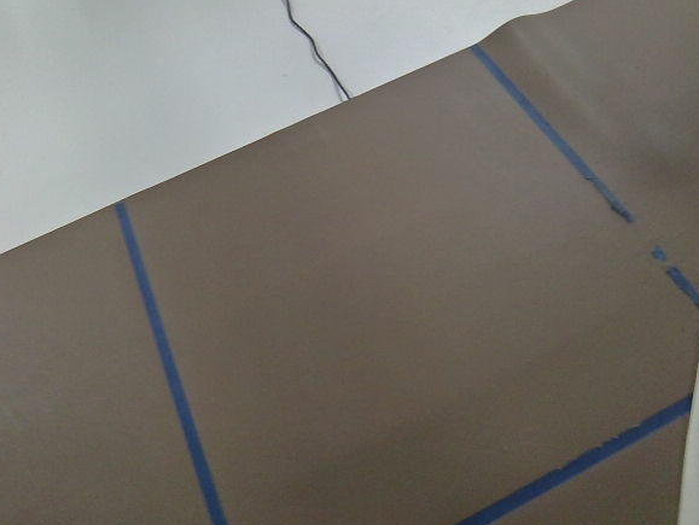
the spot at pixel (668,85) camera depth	0.55 m
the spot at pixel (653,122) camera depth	0.54 m
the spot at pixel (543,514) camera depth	0.39 m
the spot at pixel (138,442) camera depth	0.44 m
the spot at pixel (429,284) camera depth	0.48 m
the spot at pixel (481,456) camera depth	0.41 m
